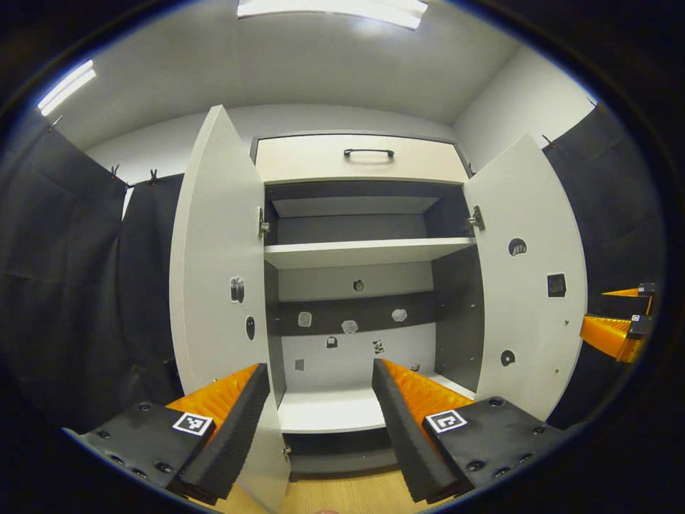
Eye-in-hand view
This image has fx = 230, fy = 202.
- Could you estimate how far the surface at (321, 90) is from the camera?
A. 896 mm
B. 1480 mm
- B. 1480 mm
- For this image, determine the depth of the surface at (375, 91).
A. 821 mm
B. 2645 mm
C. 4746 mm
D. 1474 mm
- D. 1474 mm
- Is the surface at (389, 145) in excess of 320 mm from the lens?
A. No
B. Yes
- B. Yes
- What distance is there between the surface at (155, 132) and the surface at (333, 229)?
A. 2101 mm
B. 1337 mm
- A. 2101 mm
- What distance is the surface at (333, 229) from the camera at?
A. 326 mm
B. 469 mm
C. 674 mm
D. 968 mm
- C. 674 mm
